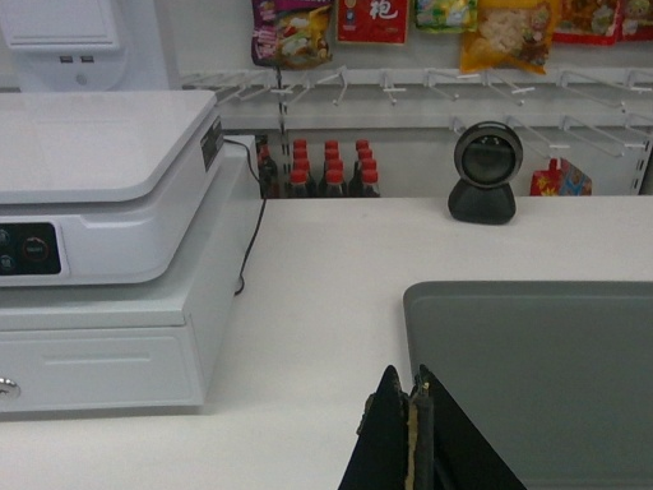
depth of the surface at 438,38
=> Approx. 109.4 cm
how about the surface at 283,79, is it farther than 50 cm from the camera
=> Yes
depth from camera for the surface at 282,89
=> Approx. 113.9 cm
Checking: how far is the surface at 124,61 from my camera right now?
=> Approx. 62.3 cm
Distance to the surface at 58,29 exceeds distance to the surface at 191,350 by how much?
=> Approx. 21.2 cm
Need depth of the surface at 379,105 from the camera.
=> Approx. 116.1 cm
